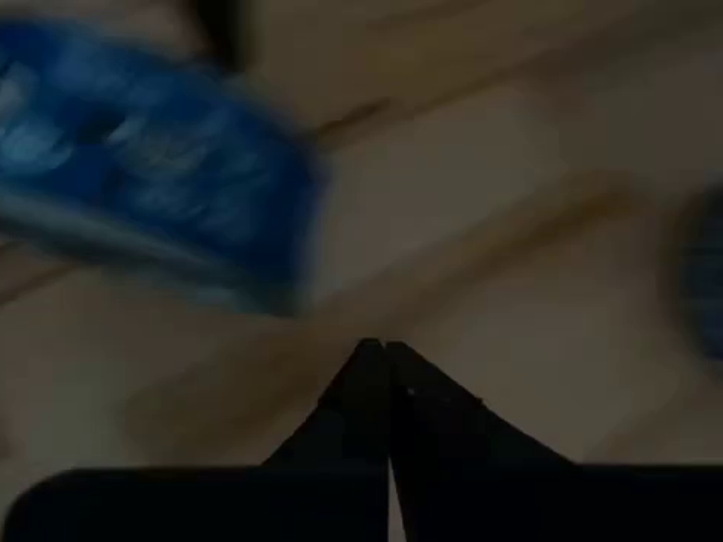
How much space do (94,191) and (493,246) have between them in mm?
132

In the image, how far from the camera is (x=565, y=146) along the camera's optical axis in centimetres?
18.5

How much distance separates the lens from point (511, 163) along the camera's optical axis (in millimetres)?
180

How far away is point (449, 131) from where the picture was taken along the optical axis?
0.176 m

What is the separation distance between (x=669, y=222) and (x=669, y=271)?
0.019 metres

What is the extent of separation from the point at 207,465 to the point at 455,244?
4.34 inches

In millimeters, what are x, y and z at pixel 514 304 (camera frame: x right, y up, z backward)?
(54, -12, -175)

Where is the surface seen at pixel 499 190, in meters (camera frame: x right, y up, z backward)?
(0.050, 0.029, -0.178)

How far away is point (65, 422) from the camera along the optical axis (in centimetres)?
14.3

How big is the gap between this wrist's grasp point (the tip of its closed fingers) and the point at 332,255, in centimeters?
6.2

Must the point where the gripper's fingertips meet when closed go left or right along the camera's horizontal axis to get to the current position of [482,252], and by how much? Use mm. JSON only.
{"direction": "right", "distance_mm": 36}

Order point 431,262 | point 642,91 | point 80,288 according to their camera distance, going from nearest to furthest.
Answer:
point 80,288 → point 431,262 → point 642,91

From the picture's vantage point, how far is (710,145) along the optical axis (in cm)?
19.9

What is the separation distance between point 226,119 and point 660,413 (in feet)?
0.603

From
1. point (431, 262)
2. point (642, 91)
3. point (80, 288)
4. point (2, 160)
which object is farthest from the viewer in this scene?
point (642, 91)

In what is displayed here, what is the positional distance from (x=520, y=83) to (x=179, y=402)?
0.538 ft

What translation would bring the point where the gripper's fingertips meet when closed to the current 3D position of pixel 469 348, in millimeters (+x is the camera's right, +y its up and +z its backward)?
(31, -7, -61)

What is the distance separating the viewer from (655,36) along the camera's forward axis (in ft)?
0.649

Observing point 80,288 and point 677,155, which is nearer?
point 80,288

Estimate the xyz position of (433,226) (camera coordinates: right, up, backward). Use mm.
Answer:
(25, 15, -172)

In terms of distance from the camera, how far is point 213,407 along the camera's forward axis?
0.497 feet

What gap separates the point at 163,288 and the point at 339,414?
0.102m

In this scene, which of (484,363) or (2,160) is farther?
(484,363)

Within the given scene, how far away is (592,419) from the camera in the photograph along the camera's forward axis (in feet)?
0.583

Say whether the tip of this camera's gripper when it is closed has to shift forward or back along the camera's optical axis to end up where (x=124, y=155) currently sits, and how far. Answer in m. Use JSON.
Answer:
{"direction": "back", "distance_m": 0.025}

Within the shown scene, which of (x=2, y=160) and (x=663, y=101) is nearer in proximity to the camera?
(x=2, y=160)

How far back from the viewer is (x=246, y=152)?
95 mm
